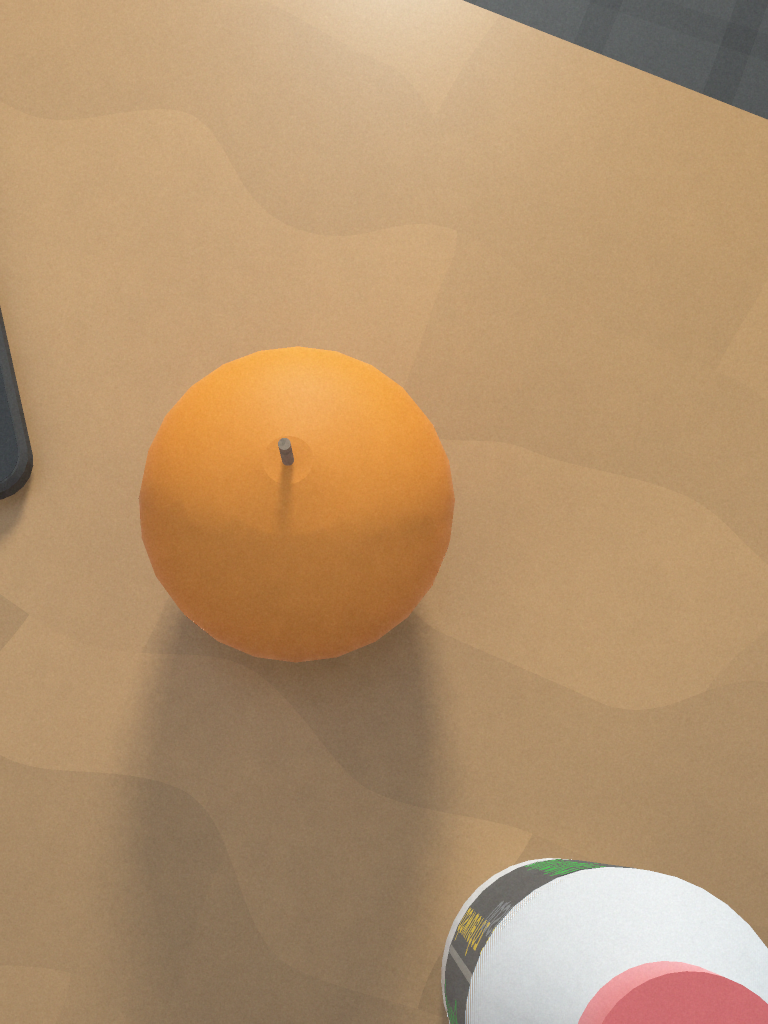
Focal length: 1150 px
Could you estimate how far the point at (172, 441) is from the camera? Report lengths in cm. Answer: 24.7 centimeters
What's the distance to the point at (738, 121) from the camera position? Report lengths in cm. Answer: 33.5 centimeters
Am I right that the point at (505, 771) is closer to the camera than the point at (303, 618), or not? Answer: no
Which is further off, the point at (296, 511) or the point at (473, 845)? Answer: the point at (473, 845)
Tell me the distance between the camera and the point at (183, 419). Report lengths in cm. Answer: 24.9 centimeters
